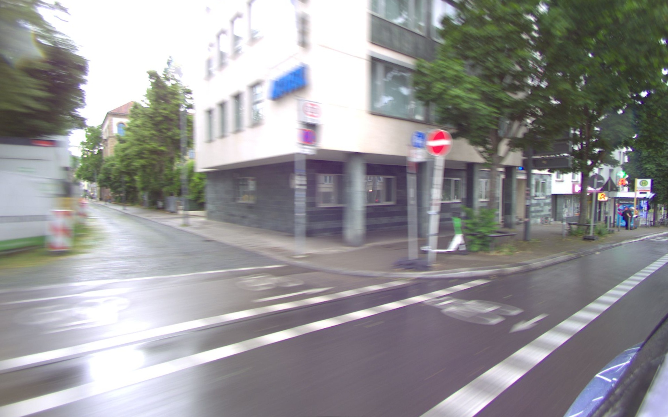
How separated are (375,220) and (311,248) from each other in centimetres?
552

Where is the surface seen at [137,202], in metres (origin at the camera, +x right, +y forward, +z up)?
(-28.52, 51.36, 0.26)

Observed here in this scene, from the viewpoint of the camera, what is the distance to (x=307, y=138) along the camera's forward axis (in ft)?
30.9

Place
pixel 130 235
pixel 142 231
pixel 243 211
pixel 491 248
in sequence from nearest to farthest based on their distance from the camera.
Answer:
1. pixel 491 248
2. pixel 130 235
3. pixel 142 231
4. pixel 243 211

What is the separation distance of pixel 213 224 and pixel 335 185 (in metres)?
8.38

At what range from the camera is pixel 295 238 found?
1259cm

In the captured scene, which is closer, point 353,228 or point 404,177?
point 353,228

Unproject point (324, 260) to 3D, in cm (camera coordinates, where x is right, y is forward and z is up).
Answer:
(-12, 881, -138)

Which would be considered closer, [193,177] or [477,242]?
[477,242]

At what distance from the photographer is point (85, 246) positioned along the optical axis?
10.4 metres

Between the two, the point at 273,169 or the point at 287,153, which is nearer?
the point at 287,153

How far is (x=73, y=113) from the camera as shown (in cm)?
1771

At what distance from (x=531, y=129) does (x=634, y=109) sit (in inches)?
288

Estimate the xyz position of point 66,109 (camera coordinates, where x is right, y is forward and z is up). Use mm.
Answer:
(-11683, 15373, 4090)

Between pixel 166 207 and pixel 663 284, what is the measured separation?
114 feet

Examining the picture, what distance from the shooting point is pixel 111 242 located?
11689 mm

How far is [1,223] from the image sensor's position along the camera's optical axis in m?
7.76

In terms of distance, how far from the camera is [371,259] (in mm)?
8996

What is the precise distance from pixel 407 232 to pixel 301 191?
4.83m

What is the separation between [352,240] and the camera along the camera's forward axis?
11.1 m

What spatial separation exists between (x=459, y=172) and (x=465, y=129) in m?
9.42

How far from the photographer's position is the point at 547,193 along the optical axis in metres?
26.3

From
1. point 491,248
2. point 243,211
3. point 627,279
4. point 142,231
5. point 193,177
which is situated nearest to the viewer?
point 627,279
